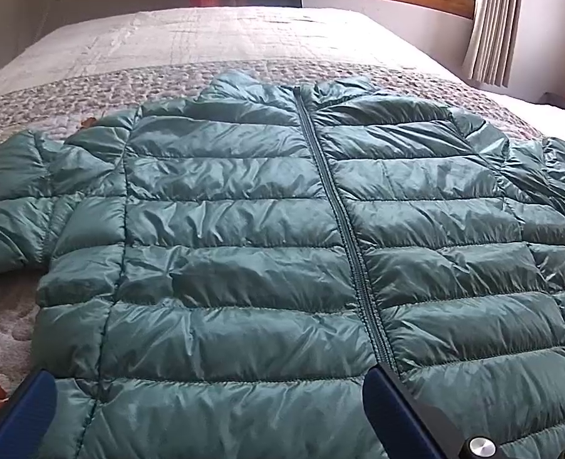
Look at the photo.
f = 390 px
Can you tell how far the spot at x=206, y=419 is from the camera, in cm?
15.1 cm.
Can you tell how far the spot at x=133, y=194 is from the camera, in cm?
27.1 cm.
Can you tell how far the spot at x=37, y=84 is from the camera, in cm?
53.2 cm.
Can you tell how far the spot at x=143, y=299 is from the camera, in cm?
19.4 cm.
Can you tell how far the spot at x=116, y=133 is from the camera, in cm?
32.5 cm.
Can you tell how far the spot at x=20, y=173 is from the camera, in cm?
24.6 cm.
